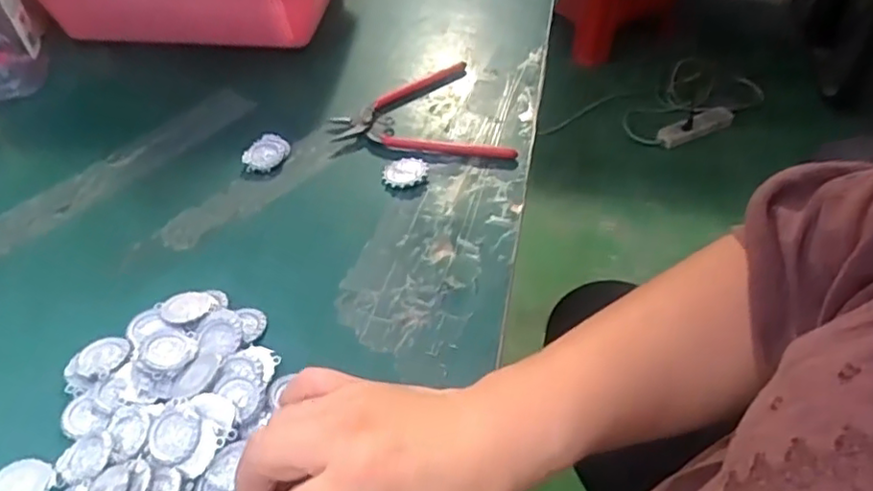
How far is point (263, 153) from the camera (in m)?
0.490
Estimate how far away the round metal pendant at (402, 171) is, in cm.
47.7
